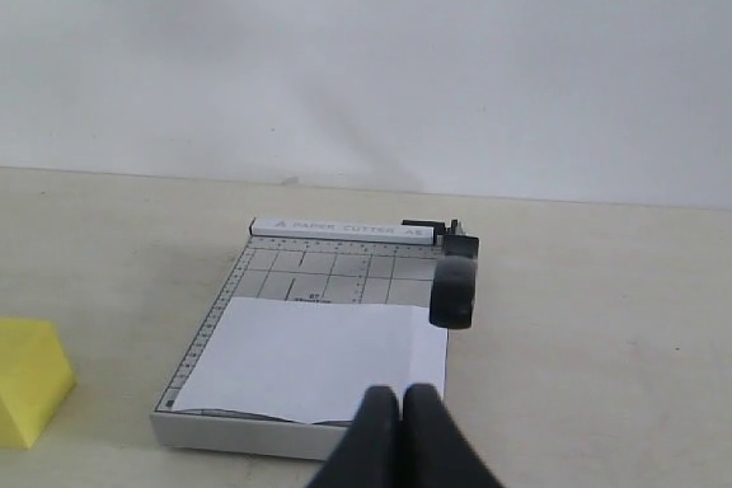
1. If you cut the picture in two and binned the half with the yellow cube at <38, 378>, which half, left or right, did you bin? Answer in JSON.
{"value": "left"}
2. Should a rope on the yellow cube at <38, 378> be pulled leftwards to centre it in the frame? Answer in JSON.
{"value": "no"}
